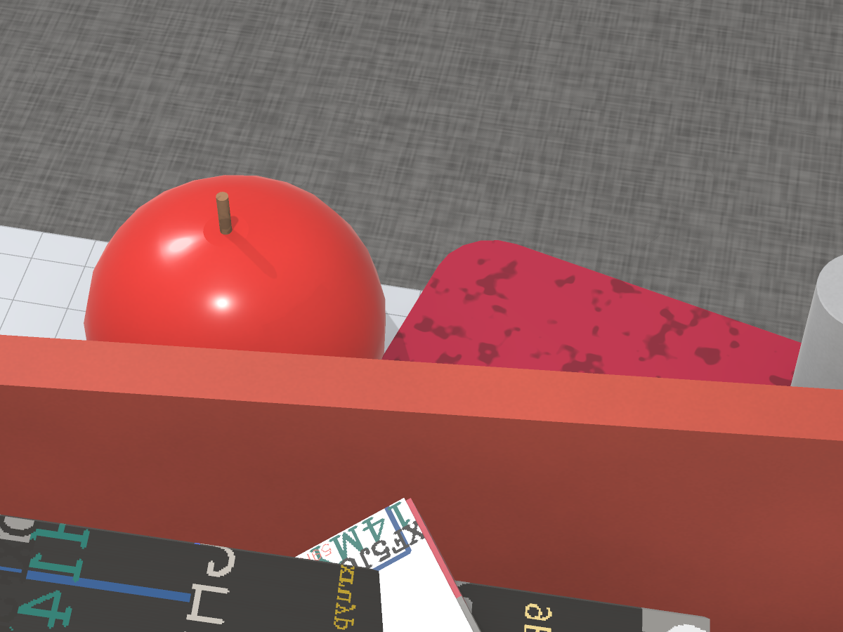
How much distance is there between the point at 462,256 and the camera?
0.465 metres

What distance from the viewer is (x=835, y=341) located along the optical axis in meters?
0.401

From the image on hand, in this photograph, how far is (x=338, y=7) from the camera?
1.837 meters

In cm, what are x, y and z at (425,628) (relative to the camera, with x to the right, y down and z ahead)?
(0.1, 5.2, 31.5)

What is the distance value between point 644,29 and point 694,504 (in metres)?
1.502

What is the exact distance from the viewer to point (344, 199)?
65.94 inches

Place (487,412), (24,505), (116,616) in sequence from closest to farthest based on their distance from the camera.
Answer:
1. (116,616)
2. (487,412)
3. (24,505)

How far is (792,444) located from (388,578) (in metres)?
0.077

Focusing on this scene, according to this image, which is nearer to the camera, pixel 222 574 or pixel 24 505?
pixel 222 574

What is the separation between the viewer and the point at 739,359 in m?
0.445

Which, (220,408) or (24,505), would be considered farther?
(24,505)

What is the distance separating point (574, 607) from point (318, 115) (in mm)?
1442

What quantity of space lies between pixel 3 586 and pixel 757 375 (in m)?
0.199

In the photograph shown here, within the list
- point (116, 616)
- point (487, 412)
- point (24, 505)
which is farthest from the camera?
point (24, 505)

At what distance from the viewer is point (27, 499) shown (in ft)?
1.228

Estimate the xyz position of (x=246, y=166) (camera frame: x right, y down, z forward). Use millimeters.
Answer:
(-157, -135, 1701)

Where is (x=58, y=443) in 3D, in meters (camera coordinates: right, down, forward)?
(-0.069, 0.024, 0.358)

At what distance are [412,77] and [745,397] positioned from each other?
145.2 centimetres

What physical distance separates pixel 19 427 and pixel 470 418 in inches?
3.36

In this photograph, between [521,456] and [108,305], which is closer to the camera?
[521,456]

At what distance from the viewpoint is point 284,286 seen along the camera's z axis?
0.385m

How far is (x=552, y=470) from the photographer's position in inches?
13.86

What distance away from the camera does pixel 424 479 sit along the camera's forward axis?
358 millimetres
